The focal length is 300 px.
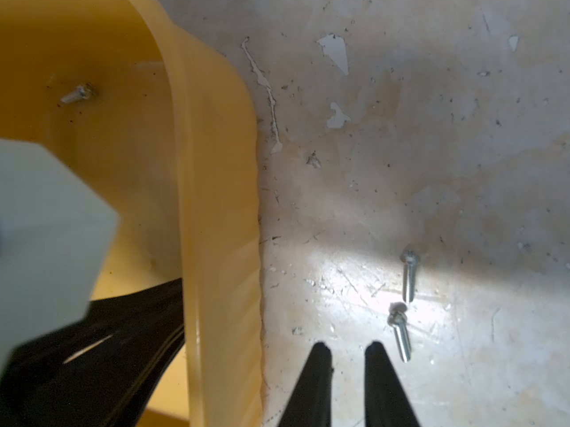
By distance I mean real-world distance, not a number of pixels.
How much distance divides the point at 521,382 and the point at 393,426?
0.114 metres

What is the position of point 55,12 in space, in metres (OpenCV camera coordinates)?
(-0.092, -0.077, 0.132)

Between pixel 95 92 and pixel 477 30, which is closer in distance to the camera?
pixel 477 30

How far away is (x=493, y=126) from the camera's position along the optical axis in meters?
0.115

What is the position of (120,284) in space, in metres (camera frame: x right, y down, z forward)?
(-0.100, 0.040, 0.207)

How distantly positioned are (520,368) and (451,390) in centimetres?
3.3

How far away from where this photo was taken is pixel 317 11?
0.134 meters

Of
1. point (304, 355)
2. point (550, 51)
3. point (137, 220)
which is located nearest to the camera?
point (550, 51)

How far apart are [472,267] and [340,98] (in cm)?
9.6

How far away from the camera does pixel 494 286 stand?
4.95 inches

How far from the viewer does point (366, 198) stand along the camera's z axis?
0.461 ft

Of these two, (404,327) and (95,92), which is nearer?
(404,327)

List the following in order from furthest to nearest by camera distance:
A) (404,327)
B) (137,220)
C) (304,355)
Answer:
(137,220), (304,355), (404,327)

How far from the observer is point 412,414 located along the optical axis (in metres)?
0.065

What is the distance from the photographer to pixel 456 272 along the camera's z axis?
0.429 ft

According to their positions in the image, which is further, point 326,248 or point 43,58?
point 43,58

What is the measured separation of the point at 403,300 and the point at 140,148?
164 millimetres

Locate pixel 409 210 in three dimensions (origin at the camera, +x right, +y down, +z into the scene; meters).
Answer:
(0.060, -0.001, 0.134)

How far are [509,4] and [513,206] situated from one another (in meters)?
0.079

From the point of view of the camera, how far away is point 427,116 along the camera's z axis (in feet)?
0.406

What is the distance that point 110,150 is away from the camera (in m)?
0.191

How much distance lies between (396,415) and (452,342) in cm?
9.4

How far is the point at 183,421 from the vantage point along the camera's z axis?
0.678ft
